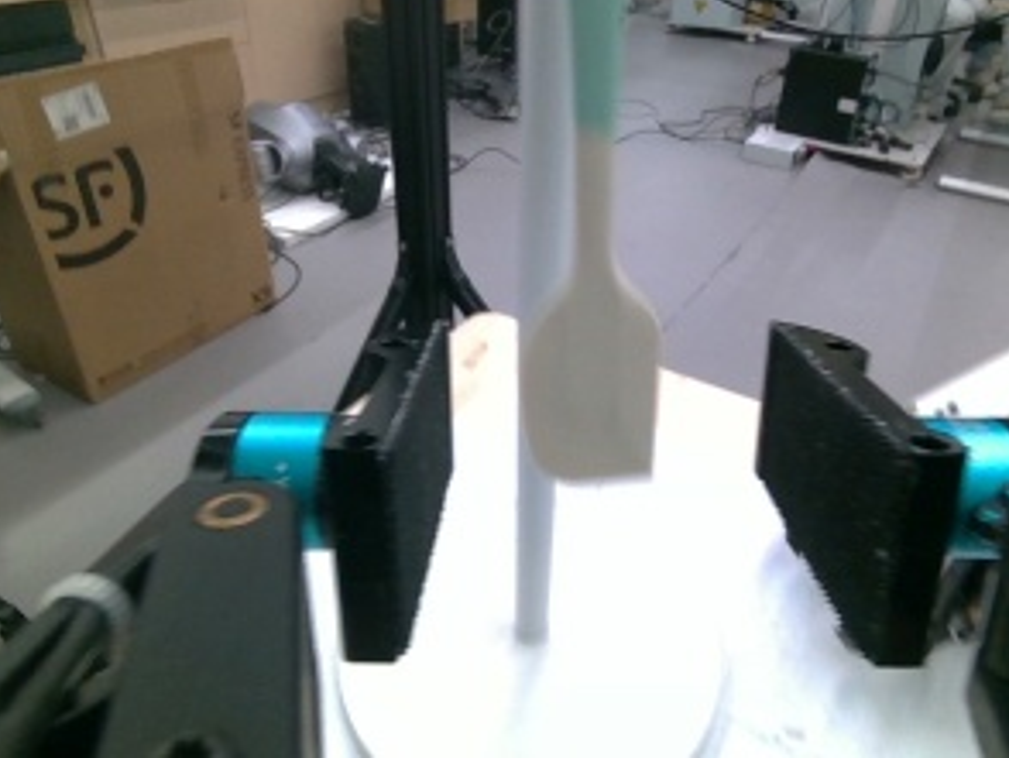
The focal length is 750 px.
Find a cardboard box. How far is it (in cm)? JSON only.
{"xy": [114, 224], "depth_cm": 147.5}
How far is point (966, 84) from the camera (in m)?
3.610
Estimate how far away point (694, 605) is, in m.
0.432
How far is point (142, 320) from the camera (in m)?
1.599
